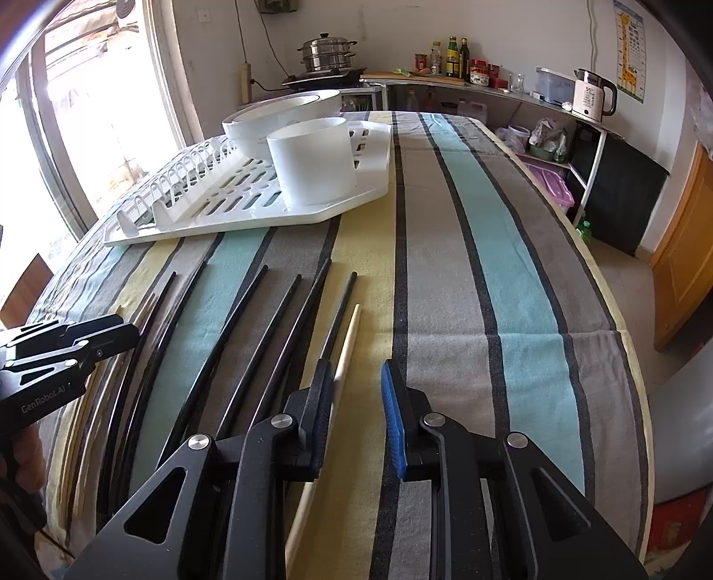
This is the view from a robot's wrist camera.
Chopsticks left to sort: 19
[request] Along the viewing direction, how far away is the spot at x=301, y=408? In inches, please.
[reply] ~3.3 in.
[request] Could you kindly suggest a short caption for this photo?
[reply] Chopsticks and a dish rack on a striped tablecloth
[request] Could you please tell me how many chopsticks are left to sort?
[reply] There are 19 chopsticks left to sort.
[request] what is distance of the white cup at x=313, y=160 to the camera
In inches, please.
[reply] ~7.2 in.
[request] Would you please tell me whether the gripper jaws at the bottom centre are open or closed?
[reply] They are open.
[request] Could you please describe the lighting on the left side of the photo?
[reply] Bright daylight comes in from the left and looks overexposed there.
